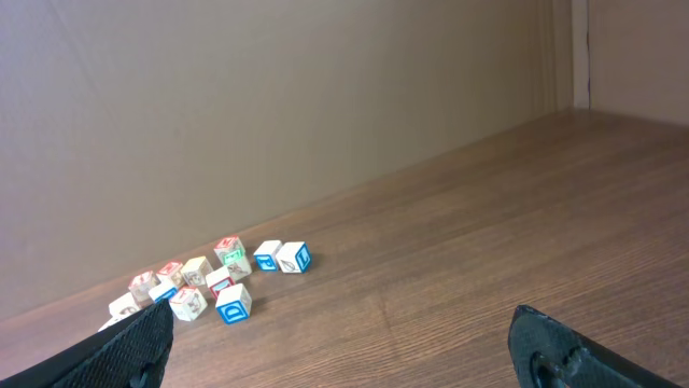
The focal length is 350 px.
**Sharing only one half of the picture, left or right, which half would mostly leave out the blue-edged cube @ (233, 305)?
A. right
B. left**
A

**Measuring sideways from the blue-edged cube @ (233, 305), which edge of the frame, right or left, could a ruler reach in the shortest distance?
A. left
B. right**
A

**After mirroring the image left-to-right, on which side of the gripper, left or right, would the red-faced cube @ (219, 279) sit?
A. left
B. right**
B

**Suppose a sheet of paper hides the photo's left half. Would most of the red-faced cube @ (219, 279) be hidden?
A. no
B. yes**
B

